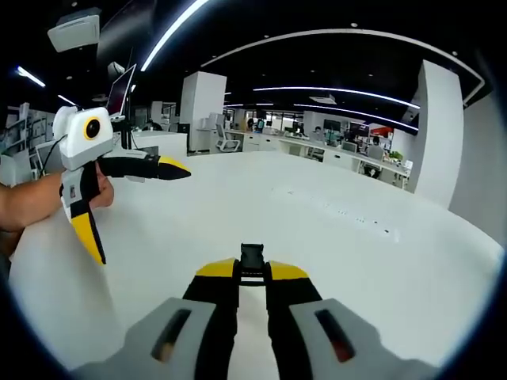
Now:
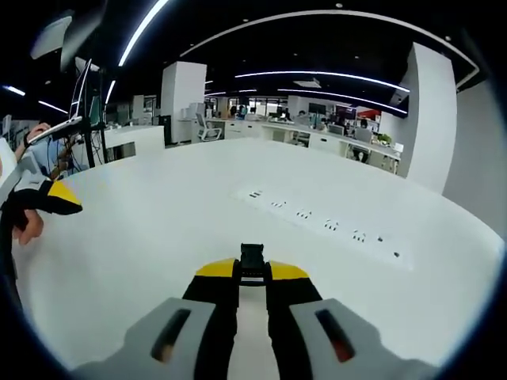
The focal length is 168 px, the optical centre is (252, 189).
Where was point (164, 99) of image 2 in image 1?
[183, 107]
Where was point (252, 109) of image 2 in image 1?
[268, 123]
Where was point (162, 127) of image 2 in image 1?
[184, 135]
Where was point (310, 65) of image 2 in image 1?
[326, 81]
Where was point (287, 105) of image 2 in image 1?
[303, 120]
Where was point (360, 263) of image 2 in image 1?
[362, 234]
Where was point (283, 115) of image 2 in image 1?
[299, 130]
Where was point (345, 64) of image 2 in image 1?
[360, 81]
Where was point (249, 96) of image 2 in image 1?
[265, 110]
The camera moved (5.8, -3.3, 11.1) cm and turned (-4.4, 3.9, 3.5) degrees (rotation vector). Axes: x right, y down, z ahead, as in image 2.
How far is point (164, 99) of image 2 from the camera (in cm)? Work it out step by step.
Same point in image 1: (183, 107)
Lens distortion: too large to triangulate
Estimated depth ≈ 395.3 cm
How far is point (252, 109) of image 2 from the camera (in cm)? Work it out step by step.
Same point in image 1: (268, 123)
Lens distortion: too large to triangulate
Estimated depth ≈ 492.4 cm
